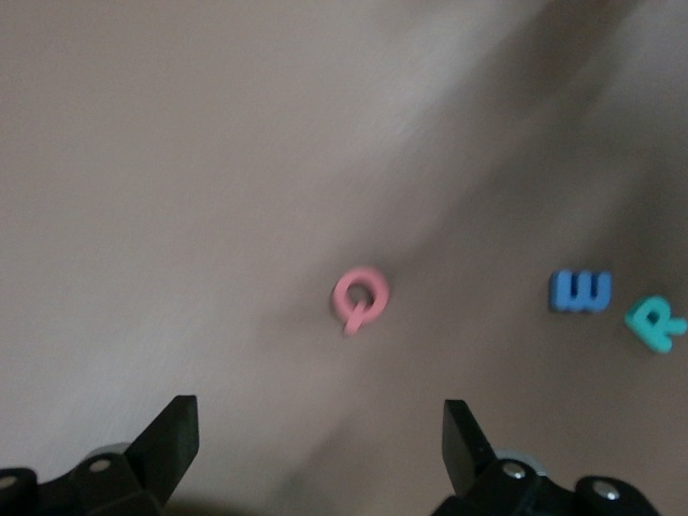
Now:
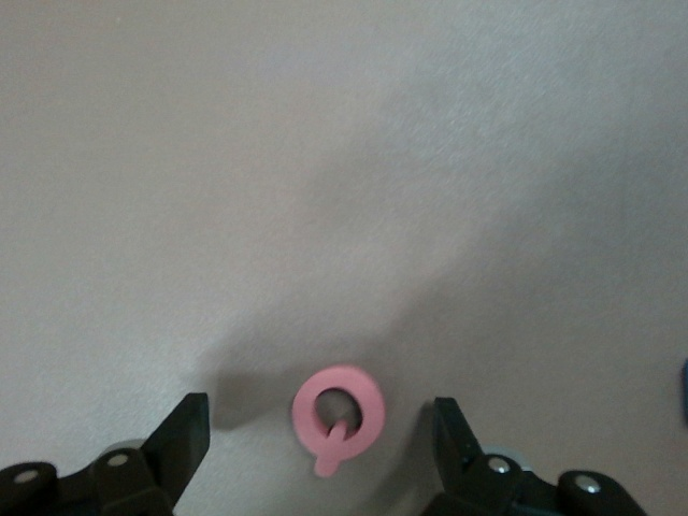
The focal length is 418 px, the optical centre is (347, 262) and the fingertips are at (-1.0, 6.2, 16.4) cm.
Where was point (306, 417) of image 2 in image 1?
[341, 298]
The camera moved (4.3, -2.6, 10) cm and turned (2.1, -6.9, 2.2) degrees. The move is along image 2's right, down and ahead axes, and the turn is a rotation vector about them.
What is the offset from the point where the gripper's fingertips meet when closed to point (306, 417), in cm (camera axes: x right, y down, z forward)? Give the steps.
In image 1: (341, 298)
Lens distortion: small
With the camera's turn undone = (341, 298) rotated by (-2.1, 6.9, -2.2) degrees = (393, 313)
Parallax in y = 313 - 417 = -104 px
Pixels from centre = 313 - 262 = 51 px
Depth = (focal length * move down - pixels from centre * move ahead) / parallax = (418 * (-2.6) - 51 * 10) / (-104) = (-1086.8 - 510) / (-104) = -1596.8 / (-104) = 15.4 cm
Right of the camera = (x - centre x) * depth / focal length = (306 - 347) * 15.4 / 418 = -1.5 cm
Down from the camera = (y - centre y) * depth / focal length = (417 - 262) * 15.4 / 418 = 5.7 cm
Offset = (right, down, depth) - fingertips = (-1.5, 5.7, 15.4) - (-1.0, 6.2, 16.4) = (-0.5, -0.5, -1.0) cm
Between the fingers? yes
